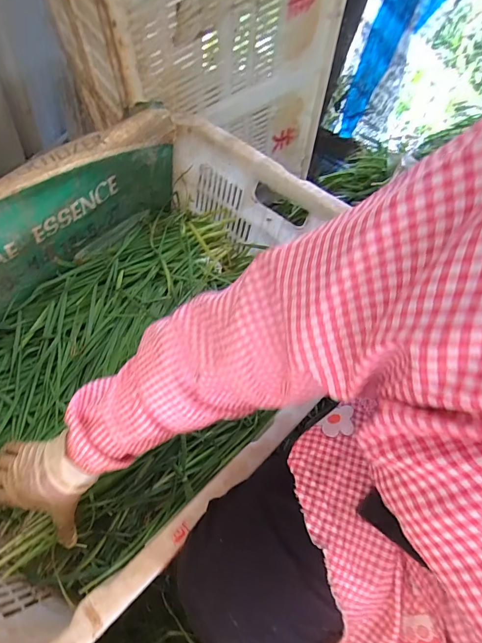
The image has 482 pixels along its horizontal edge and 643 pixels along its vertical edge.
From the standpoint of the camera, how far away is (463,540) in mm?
182

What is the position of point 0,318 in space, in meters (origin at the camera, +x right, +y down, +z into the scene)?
(-0.393, -0.002, 0.542)

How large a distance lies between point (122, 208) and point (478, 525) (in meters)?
0.638

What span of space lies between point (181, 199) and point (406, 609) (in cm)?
69.0

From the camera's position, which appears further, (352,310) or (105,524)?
(105,524)

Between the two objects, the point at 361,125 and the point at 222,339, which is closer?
the point at 222,339

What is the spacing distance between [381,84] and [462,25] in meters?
0.147

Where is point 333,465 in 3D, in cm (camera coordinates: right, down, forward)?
(7.1, 12.2, 30.4)

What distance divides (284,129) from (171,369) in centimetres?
69.9

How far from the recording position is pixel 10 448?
1.261 ft

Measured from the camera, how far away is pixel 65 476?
12.93 inches

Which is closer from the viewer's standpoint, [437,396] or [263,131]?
[437,396]

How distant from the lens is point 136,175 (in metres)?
0.620

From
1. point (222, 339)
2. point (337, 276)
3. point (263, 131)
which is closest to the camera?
point (337, 276)

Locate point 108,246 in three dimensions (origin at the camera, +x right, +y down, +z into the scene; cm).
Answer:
(-24.9, -12.7, 67.1)

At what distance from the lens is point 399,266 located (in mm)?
199

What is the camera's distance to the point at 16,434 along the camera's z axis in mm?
466

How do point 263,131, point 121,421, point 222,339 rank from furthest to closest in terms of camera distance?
point 263,131 > point 121,421 > point 222,339

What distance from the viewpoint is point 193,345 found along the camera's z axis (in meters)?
0.292

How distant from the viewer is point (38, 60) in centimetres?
89.6

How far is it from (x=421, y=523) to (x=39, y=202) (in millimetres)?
559

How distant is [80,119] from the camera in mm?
985

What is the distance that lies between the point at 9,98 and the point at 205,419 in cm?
101.3
